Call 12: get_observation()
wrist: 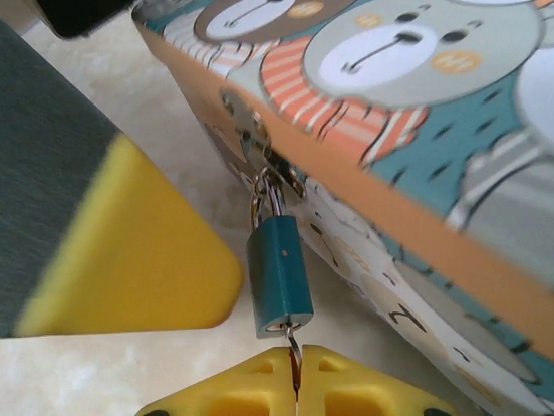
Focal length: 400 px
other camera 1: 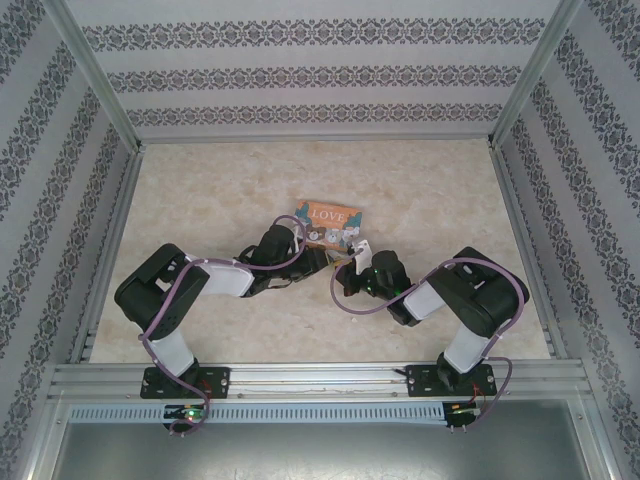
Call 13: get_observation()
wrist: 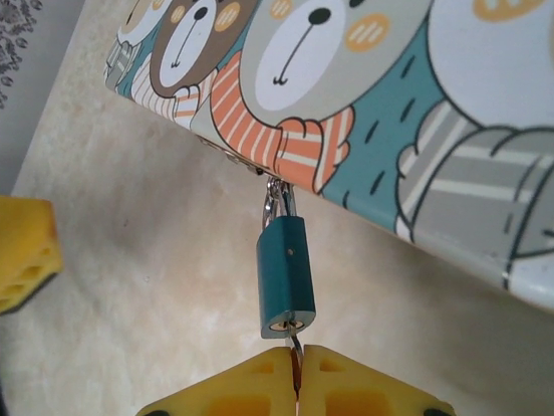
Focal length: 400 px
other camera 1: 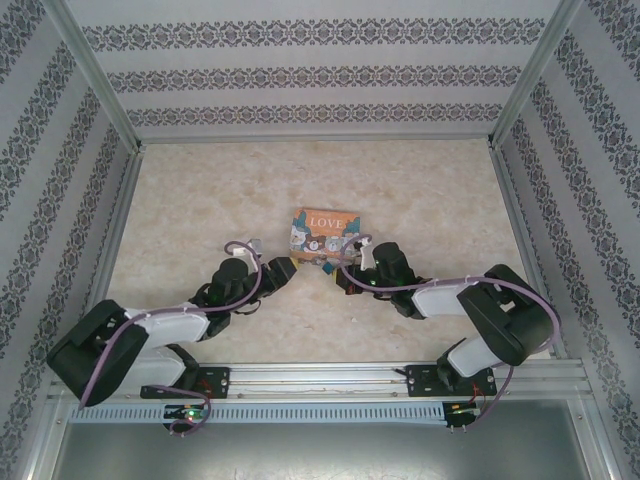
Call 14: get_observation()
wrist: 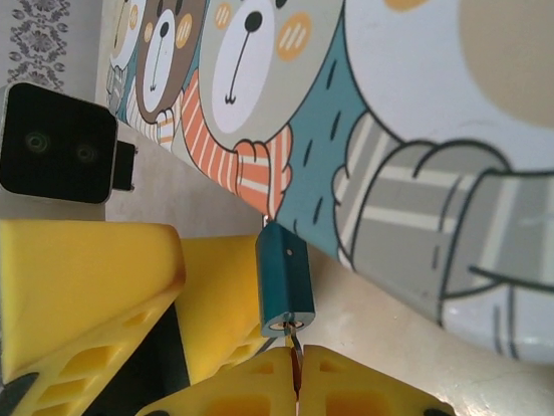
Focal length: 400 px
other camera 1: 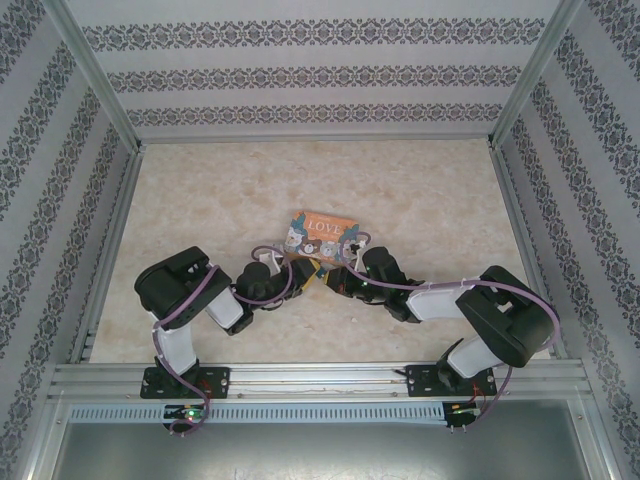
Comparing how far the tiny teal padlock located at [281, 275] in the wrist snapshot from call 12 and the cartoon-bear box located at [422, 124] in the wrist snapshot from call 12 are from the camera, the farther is the tiny teal padlock.
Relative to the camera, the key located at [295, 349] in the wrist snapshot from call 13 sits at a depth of 87mm.
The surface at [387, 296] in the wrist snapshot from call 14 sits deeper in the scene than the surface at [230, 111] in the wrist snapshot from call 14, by 58mm.
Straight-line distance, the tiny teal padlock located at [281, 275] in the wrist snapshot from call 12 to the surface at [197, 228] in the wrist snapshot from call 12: 23mm.
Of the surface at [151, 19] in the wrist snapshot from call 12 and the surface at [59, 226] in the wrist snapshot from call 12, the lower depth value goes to the surface at [59, 226] in the wrist snapshot from call 12.
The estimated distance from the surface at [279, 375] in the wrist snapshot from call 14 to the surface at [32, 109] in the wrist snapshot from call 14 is 134mm.
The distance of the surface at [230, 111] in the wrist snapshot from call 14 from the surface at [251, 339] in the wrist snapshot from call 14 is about 85mm.
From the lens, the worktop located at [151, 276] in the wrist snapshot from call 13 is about 232mm away.
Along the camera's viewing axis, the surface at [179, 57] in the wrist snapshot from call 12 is 109mm out.
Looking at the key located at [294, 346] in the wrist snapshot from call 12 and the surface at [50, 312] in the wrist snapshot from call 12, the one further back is the key located at [294, 346] in the wrist snapshot from call 12.
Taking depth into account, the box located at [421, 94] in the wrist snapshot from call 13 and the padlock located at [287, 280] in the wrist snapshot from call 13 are 50mm apart.
